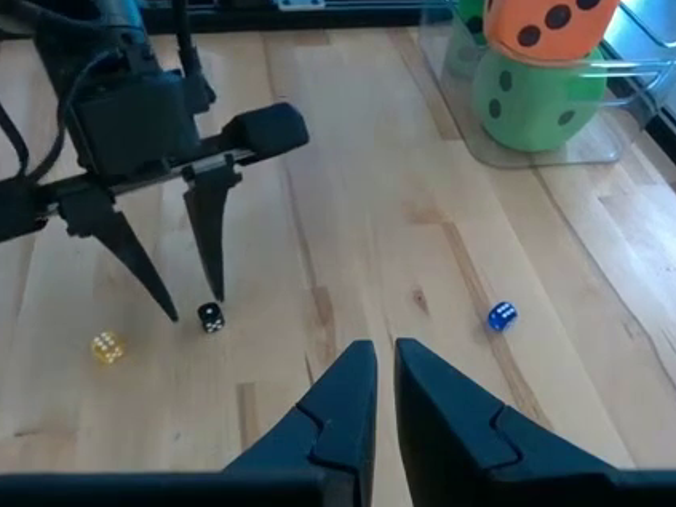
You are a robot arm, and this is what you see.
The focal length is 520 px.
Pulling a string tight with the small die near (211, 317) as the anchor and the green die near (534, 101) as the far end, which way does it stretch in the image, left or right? right
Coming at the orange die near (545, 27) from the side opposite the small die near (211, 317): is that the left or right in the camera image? right
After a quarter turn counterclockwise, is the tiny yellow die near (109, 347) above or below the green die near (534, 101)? below
